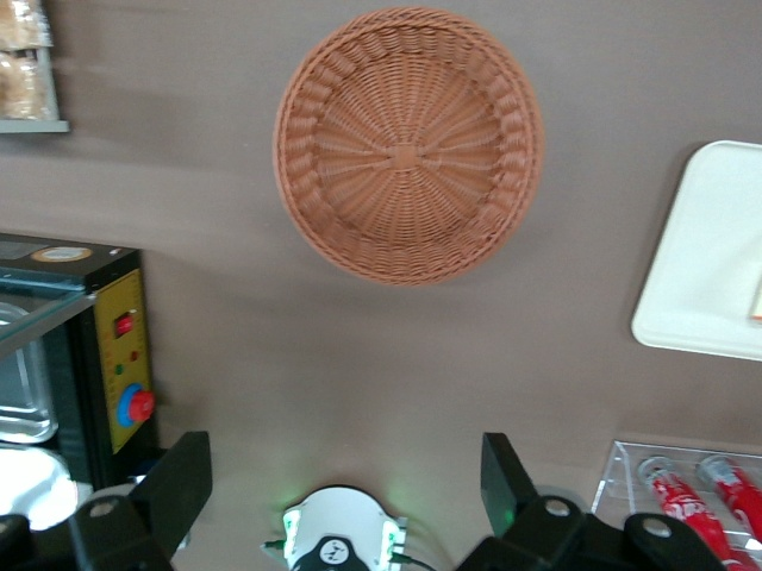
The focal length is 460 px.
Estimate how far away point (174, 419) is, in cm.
71.3
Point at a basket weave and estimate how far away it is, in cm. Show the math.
Location: (408, 149)
Endpoints: (274, 146), (542, 146)
Size in pixels = 542 − 274 = 268 px
Actual size ≈ 29.1 cm
Depth = focal length × actual size ÷ size in pixels = 460 × 29.1 ÷ 268 = 49.9 cm
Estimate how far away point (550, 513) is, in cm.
10.2
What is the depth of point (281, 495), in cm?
75.6
